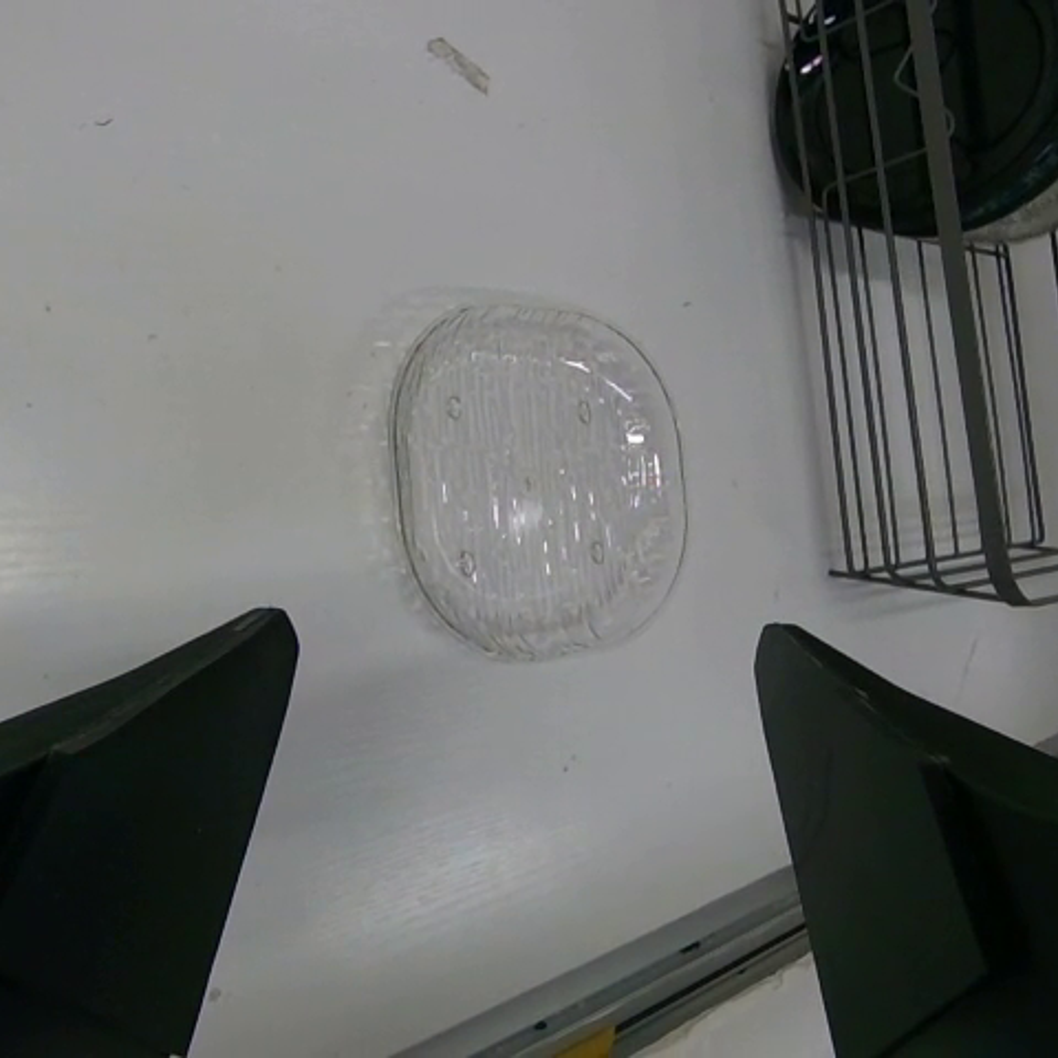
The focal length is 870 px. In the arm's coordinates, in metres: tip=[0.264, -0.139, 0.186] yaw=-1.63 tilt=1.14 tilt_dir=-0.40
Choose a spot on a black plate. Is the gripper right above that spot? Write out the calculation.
Black plate: at (1028, 65)
Going straight down, the gripper lands at: (235, 648)
Error right in the image ~ 0.310 m
Error up in the image ~ 0.275 m
Image right, in the arm's axes = (cos(yaw), sin(yaw)) = (cos(-1.63), sin(-1.63)) = (-0.059, -0.998)
Image up, in the arm's axes = (-sin(yaw), cos(yaw)) = (0.998, -0.059)
Move = error right * image right + error up * image up = 0.310 * (-0.059, -0.998) + 0.275 * (0.998, -0.059) = (0.256, -0.326) m
Goal = tip + move = (0.264, -0.139) + (0.256, -0.326) = (0.520, -0.465) m
Length of the move = sqrt(0.256**2 + (-0.326)**2) = 0.415 m
Lined up (within 0.02 m)? 0.415 >= 0.02, so no
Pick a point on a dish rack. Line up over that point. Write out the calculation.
Dish rack: at (984, 428)
Going straight down, the gripper lands at: (235, 648)
Error right in the image ~ 0.272 m
Error up in the image ~ 0.095 m
Image right, in the arm's axes = (cos(yaw), sin(yaw)) = (cos(-1.63), sin(-1.63)) = (-0.059, -0.998)
Image up, in the arm's axes = (-sin(yaw), cos(yaw)) = (0.998, -0.059)
Move = error right * image right + error up * image up = 0.272 * (-0.059, -0.998) + 0.095 * (0.998, -0.059) = (0.079, -0.277) m
Goal = tip + move = (0.264, -0.139) + (0.079, -0.277) = (0.343, -0.416) m
Length of the move = sqrt(0.079**2 + (-0.277)**2) = 0.288 m
Lined up before moving (within 0.02 m)? 0.288 >= 0.02, so no
